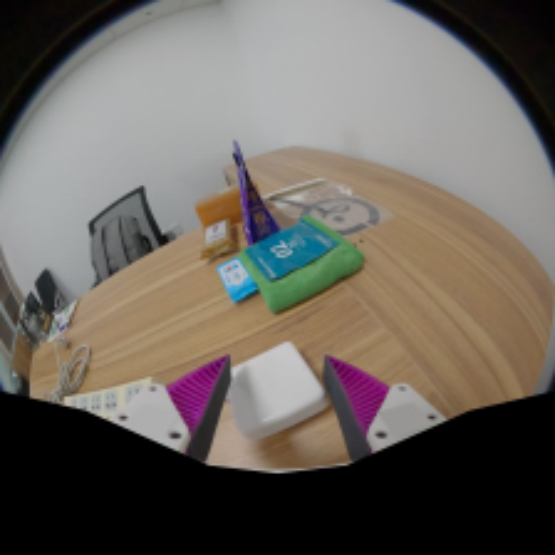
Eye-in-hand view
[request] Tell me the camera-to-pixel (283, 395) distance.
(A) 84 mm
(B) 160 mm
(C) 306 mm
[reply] (B) 160 mm
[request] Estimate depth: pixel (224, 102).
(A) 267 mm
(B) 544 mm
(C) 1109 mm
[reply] (C) 1109 mm
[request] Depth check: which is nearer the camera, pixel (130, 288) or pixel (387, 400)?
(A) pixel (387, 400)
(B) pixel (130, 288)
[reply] (A) pixel (387, 400)
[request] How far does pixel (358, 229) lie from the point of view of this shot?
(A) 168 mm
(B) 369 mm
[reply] (B) 369 mm
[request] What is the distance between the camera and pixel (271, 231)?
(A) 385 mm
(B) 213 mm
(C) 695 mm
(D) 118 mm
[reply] (A) 385 mm
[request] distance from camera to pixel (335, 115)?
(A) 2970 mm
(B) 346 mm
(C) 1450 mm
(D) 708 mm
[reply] (D) 708 mm
